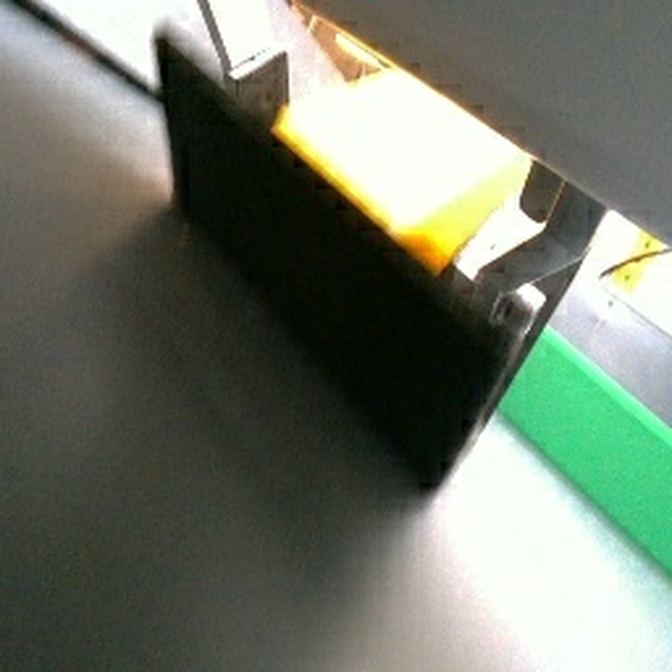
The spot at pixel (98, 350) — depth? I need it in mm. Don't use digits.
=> Sixty-seven millimetres
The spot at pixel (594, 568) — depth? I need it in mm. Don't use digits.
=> One hundred fifty-one millimetres
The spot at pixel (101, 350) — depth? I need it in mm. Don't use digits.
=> Sixty-seven millimetres
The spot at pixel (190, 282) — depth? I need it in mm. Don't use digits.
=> One hundred ten millimetres
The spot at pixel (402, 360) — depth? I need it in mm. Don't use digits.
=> Ninety-six millimetres
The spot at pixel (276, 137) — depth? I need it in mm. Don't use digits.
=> One hundred four millimetres
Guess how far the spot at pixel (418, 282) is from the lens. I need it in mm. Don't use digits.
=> Eighty-six millimetres
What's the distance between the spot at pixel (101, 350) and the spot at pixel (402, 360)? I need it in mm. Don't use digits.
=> Sixty-two millimetres
